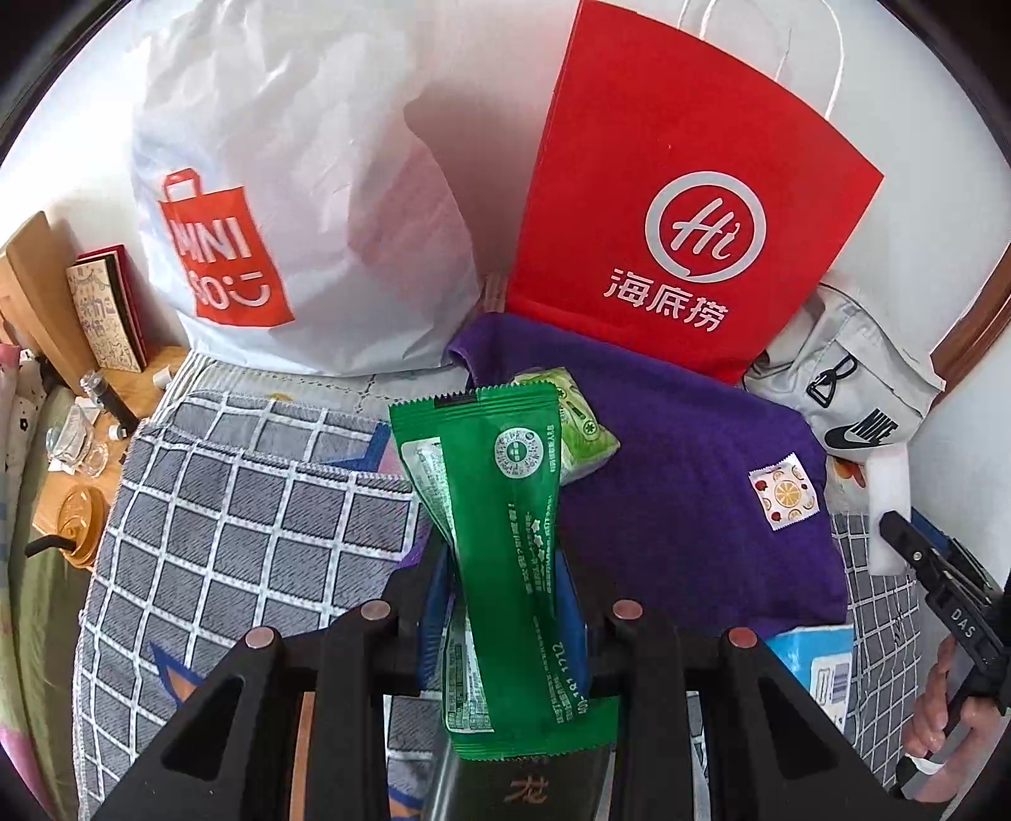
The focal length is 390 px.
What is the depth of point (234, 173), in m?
0.105
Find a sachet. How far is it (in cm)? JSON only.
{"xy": [783, 489], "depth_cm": 27.9}
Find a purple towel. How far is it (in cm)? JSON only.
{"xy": [695, 480], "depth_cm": 27.9}
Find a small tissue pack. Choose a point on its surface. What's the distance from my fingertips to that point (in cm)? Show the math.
Where the fingertips would meet: pixel (498, 540), depth ≈ 13.1 cm
Small tissue pack: pixel (572, 429), depth ≈ 24.3 cm
Ahead = object depth - fingertip depth = 24.3 - 13.1 = 11.2 cm
Right of the fingertips ≈ 4.7 cm
Down from the fingertips ≈ -4.1 cm
Straight-line distance = √(ahead² + right² + down²) = √(11.2² + 4.7² + (-4.1)²) = 12.8 cm
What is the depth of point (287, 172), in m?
0.113
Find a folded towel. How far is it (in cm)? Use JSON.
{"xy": [682, 525], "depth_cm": 25.8}
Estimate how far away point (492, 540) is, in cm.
9.9
